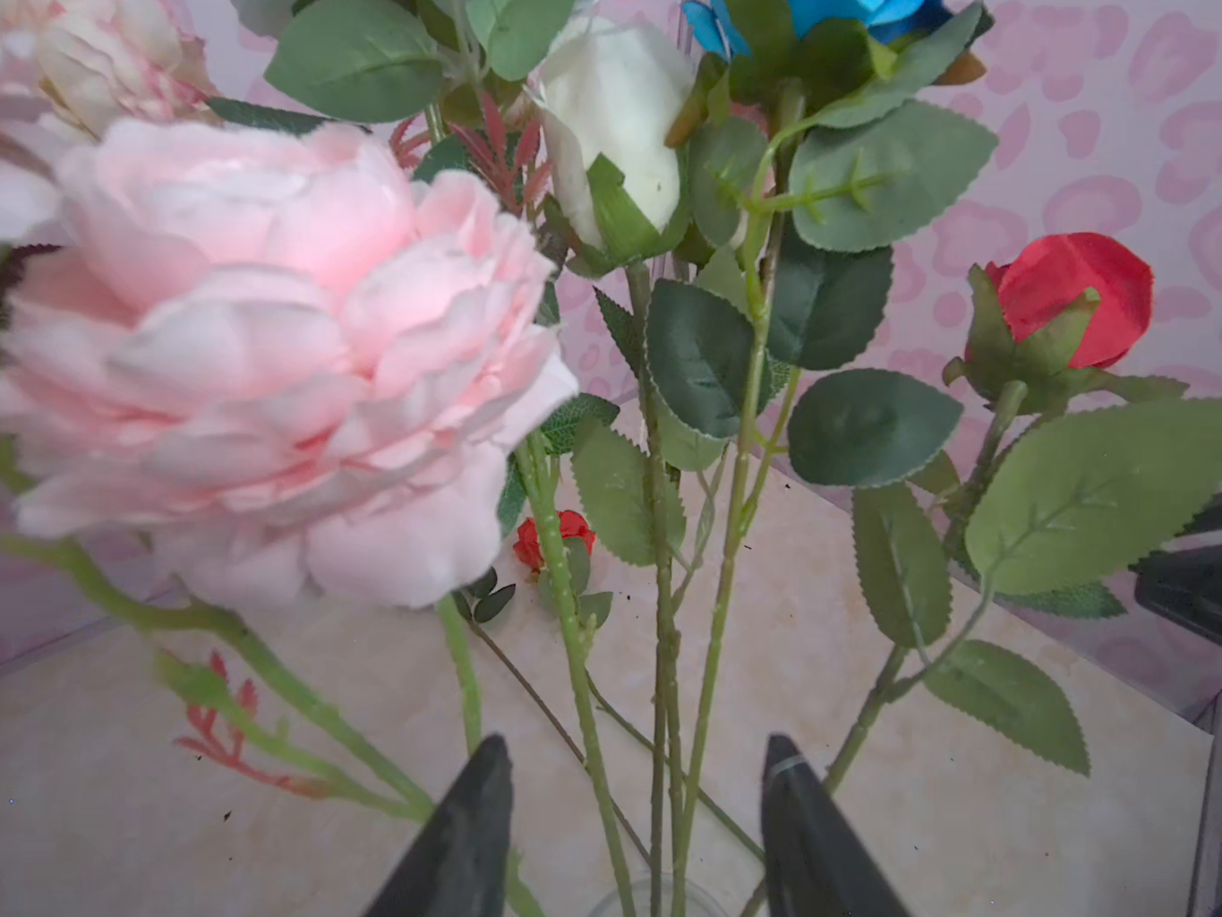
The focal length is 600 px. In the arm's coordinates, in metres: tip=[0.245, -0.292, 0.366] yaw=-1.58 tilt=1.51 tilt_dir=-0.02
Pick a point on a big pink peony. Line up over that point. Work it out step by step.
Big pink peony: pixel (279, 355)
Spot straight below the gripper: below the picture
Offset right in the picture: about -0.043 m
Offset up in the picture: about 0.005 m
Picture right, in the arm's axes = (cos(yaw), sin(yaw)) = (cos(-1.58), sin(-1.58)) = (-0.009, -1.000)
Picture up, in the arm's axes = (-sin(yaw), cos(yaw)) = (1.000, -0.009)
Move = offset right * picture right + offset up * picture up = -0.043 * (-0.009, -1.000) + 0.005 * (1.000, -0.009) = (0.005, 0.043) m
New position = tip + move = (0.245, -0.292) + (0.005, 0.043) = (0.250, -0.249) m
Length of the move = sqrt(0.005^2 + 0.043^2) = 0.043 m
Lined up before moving (within 0.02 m)? 0.043 >= 0.02, so no
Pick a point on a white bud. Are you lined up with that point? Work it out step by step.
White bud: pixel (612, 131)
Spot straight below the gripper: below the picture
Offset right in the picture: about -0.009 m
Offset up in the picture: about 0.110 m
Picture right, in the arm's axes = (cos(yaw), sin(yaw)) = (cos(-1.58), sin(-1.58)) = (-0.009, -1.000)
Picture up, in the arm's axes = (-sin(yaw), cos(yaw)) = (1.000, -0.009)
Move = offset right * picture right + offset up * picture up = -0.009 * (-0.009, -1.000) + 0.110 * (1.000, -0.009) = (0.110, 0.008) m
New position = tip + move = (0.245, -0.292) + (0.110, 0.008) = (0.355, -0.284) m
Length of the move = sqrt(0.110^2 + 0.008^2) = 0.110 m
Lined up (within 0.02 m)? 0.110 >= 0.02, so no
